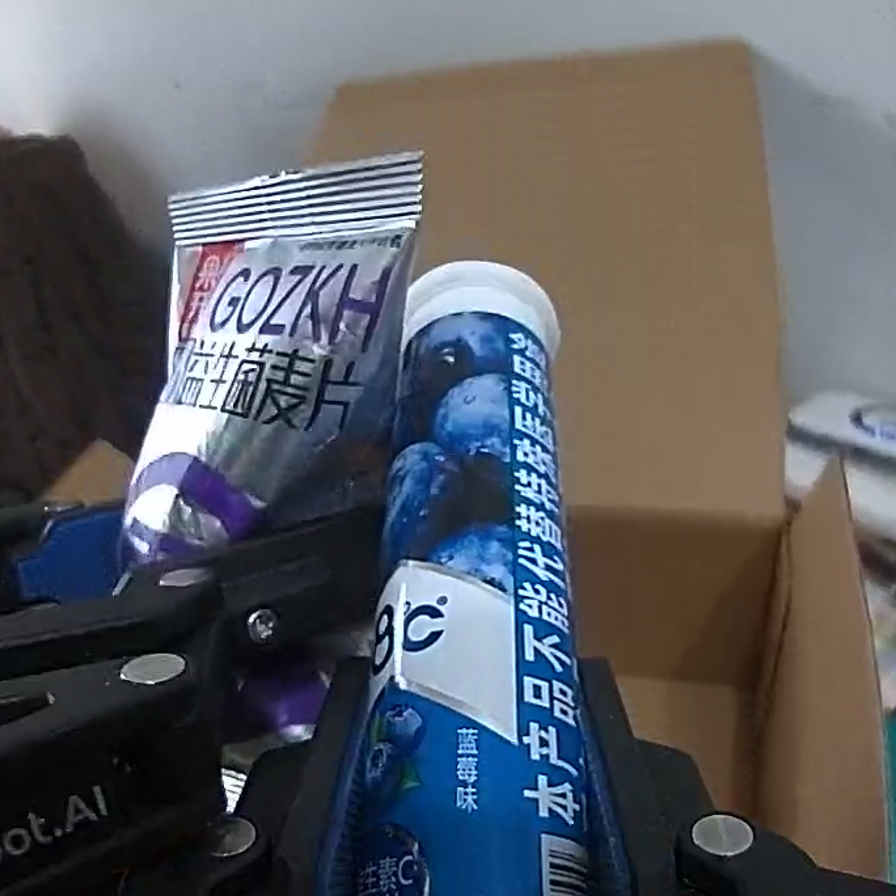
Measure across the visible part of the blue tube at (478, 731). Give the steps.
Actual size ≈ 2.6 cm
Endpoints: (371, 731), (582, 731)
Size in the image = 582 - 371 = 211 px
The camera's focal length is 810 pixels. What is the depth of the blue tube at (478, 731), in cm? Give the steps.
Depth = focal length · actual size / size in the image = 810 · 2.6 / 211 = 10.0 cm
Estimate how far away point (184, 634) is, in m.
0.094
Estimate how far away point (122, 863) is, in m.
0.065
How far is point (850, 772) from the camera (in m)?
0.145
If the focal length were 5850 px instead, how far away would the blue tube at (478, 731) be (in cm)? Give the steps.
Depth = focal length · actual size / size in the image = 5850 · 2.6 / 211 = 72.1 cm
